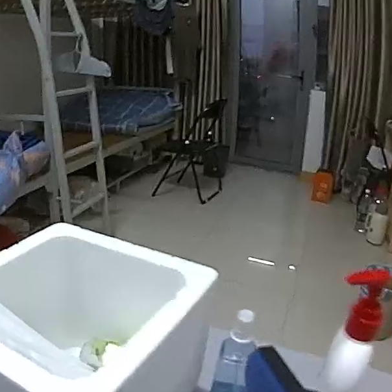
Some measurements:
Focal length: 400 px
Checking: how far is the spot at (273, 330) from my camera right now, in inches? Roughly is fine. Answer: Somewhere near 66 inches.
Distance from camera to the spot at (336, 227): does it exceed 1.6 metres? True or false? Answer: True
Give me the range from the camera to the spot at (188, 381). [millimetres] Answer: About 328 millimetres.
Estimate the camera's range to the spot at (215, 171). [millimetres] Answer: It's roughly 3538 millimetres from the lens.
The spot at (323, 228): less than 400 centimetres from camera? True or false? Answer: True
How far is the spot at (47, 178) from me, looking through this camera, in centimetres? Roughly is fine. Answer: I'd estimate 201 centimetres.
